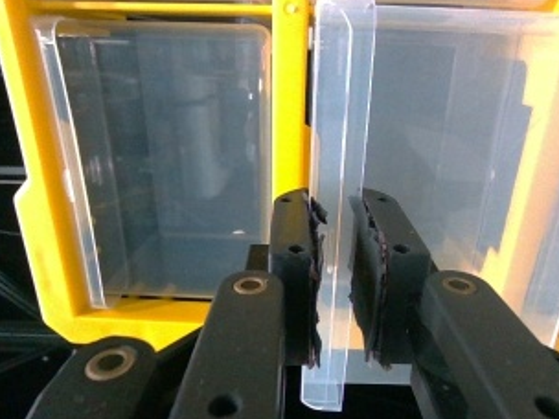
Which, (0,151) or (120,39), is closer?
(120,39)

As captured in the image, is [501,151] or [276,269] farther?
[501,151]

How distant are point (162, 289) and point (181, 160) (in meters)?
0.061

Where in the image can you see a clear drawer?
(456,173)

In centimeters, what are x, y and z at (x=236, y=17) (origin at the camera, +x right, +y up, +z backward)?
(-1.5, 6.7, -14.0)

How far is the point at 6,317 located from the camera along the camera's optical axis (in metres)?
1.369

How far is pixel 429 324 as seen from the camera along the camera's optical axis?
0.071 m

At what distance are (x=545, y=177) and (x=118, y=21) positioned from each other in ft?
0.539

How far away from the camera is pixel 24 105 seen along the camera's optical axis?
0.465 feet

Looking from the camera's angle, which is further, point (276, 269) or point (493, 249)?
point (493, 249)

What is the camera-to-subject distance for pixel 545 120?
0.133m

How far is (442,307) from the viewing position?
0.219ft

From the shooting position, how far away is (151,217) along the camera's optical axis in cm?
17.4

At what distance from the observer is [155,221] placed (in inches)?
6.87

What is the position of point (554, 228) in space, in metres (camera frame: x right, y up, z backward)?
(0.105, -0.007, -0.148)

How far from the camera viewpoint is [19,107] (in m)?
0.143

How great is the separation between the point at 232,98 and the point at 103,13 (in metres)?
0.052

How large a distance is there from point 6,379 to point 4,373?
19 millimetres
